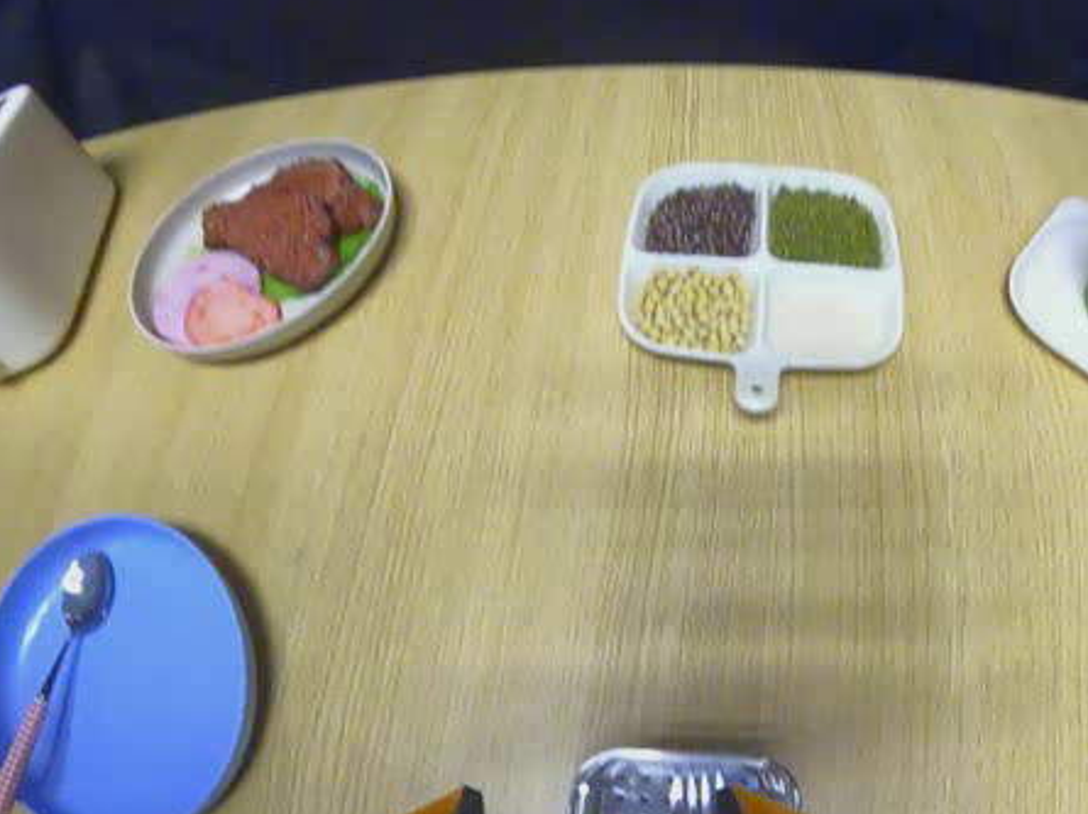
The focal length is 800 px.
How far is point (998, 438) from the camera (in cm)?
36.0
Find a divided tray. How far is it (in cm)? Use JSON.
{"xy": [761, 265], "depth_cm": 41.5}
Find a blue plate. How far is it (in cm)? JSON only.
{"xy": [143, 717], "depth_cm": 35.6}
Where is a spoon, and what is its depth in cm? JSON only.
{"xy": [50, 683], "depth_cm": 36.5}
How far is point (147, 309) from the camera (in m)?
0.475
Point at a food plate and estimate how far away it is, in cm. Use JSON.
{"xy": [262, 248], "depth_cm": 47.5}
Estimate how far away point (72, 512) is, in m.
0.430
